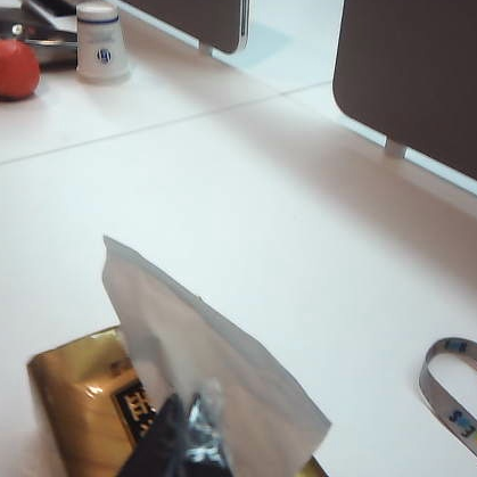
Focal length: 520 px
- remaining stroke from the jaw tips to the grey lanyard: 5.4 inches
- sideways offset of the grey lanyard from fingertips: Right: 5.2 inches
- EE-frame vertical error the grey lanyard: Down: 7.3 inches
